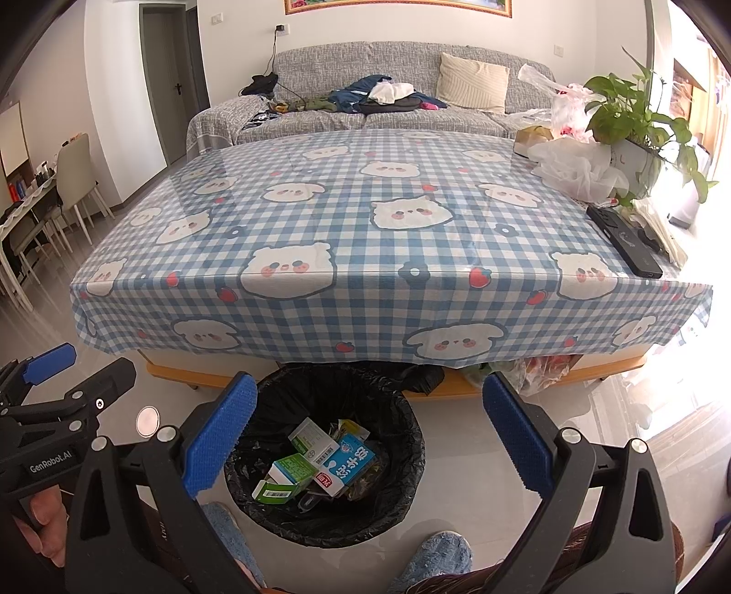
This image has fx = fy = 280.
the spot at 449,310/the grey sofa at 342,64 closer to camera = spot at 449,310
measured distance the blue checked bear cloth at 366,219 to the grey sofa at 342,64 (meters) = 1.674
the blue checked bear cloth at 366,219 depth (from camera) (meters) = 0.331
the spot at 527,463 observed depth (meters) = 0.067
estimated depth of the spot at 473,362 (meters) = 0.367
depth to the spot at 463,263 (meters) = 0.270
